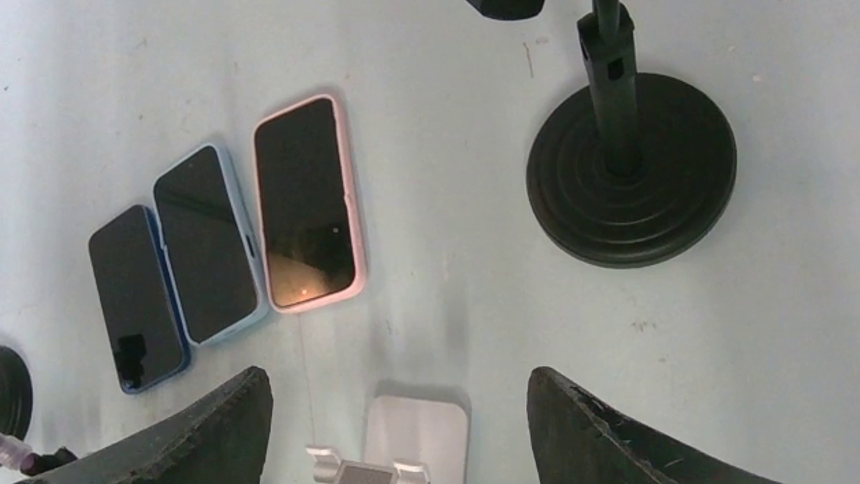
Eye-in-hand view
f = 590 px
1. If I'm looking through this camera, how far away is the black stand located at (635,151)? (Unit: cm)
29.5
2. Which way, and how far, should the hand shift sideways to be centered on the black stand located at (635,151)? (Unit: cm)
11.9 to the right
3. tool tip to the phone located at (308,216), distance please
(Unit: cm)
28.1
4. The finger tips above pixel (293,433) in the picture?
yes
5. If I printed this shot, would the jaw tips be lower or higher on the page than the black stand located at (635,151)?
lower
